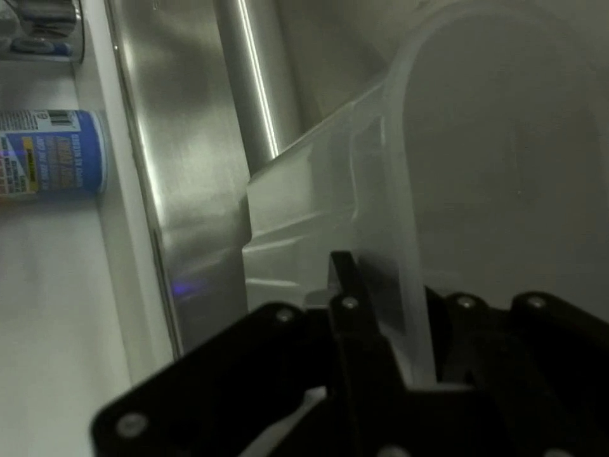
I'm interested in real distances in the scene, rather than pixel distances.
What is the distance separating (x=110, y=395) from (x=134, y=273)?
122 millimetres

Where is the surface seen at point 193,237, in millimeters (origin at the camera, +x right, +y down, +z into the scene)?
(-82, 6, 338)

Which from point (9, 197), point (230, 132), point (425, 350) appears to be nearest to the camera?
point (425, 350)

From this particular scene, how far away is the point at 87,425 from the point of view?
36.3 cm

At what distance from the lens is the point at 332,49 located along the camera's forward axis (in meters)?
0.33

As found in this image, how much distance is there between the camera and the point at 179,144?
34.9 cm

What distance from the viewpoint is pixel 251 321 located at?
11.6 cm

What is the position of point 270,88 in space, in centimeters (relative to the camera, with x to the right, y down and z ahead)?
(-2.8, -11.5, 38.2)

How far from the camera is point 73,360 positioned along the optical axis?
1.190 ft

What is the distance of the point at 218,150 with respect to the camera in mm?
365

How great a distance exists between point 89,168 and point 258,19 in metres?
0.19

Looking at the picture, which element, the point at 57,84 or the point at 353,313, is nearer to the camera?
the point at 353,313

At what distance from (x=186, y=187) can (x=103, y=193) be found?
0.07 metres

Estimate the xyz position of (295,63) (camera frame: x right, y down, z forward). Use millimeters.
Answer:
(-7, -132, 371)

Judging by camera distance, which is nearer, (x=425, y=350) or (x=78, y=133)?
(x=425, y=350)

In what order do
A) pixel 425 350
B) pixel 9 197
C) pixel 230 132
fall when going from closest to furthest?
pixel 425 350, pixel 9 197, pixel 230 132

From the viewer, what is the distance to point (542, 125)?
0.20 meters

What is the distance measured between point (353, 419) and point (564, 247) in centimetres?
16.4

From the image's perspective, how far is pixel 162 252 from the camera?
1.062 ft

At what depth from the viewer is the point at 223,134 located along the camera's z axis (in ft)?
1.22

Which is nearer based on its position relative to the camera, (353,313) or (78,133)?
(353,313)

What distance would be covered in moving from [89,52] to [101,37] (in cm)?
1.5

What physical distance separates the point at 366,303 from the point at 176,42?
32.3 centimetres
